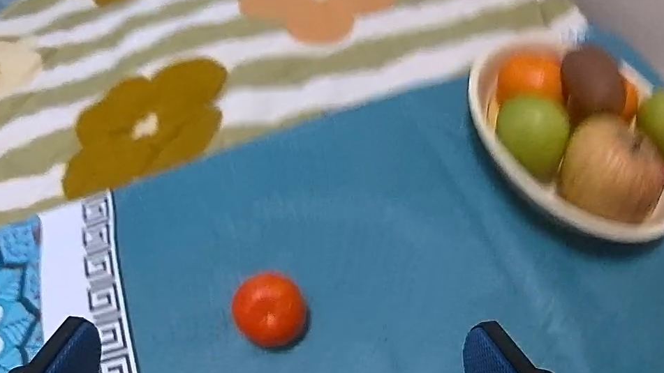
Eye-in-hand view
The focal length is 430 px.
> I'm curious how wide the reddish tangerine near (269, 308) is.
37 millimetres
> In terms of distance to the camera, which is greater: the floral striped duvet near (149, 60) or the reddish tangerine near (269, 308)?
The floral striped duvet
